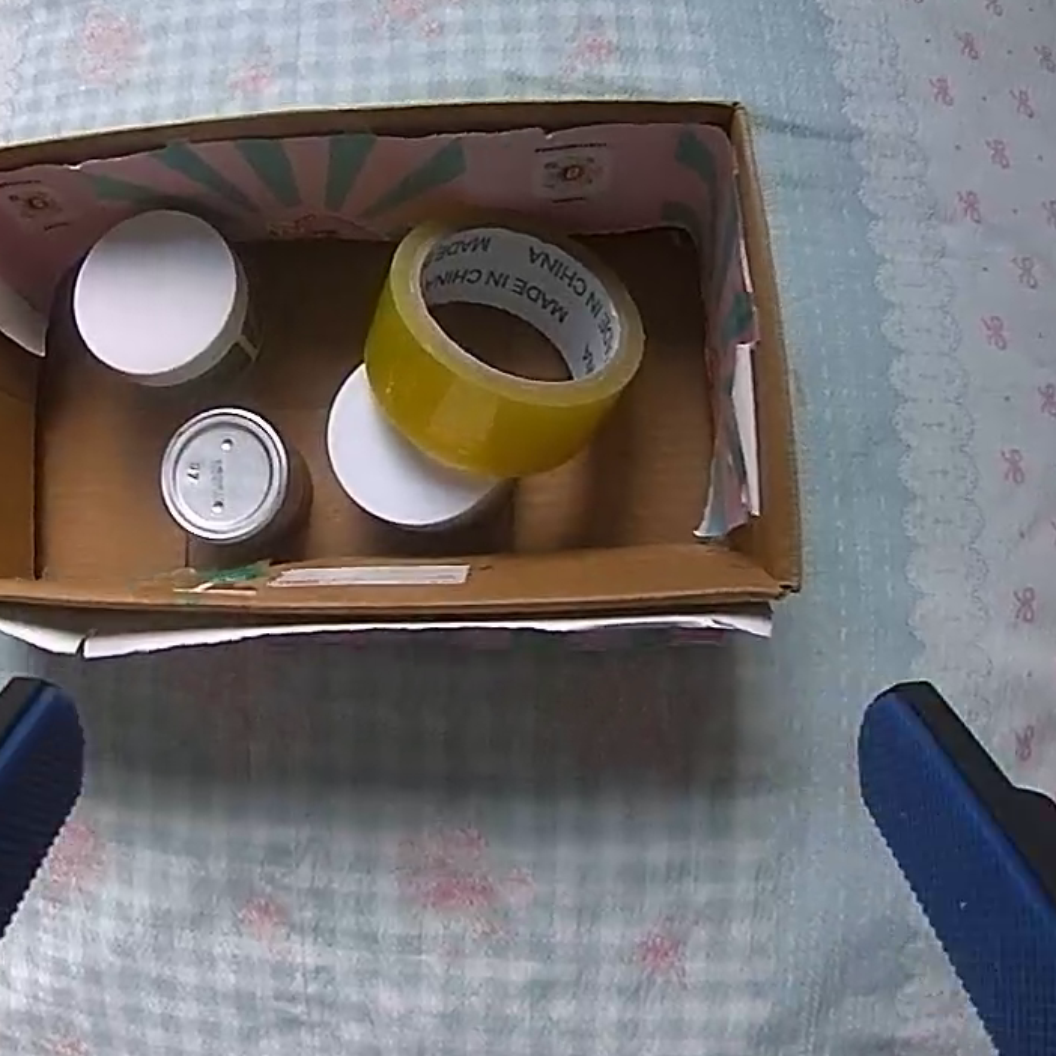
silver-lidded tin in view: Yes.
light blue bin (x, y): No light blue bin in this image.
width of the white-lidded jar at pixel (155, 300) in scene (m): 0.07
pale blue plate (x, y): No pale blue plate visible.
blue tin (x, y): No blue tin in view.
